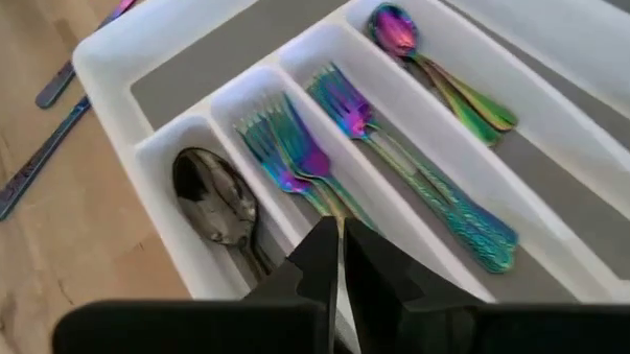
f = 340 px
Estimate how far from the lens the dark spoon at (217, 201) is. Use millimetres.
215 mm
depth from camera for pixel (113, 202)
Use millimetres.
267 mm
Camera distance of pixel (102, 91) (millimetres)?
275 mm
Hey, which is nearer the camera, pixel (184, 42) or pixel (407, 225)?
pixel (407, 225)
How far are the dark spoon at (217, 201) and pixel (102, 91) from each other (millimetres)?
154 mm
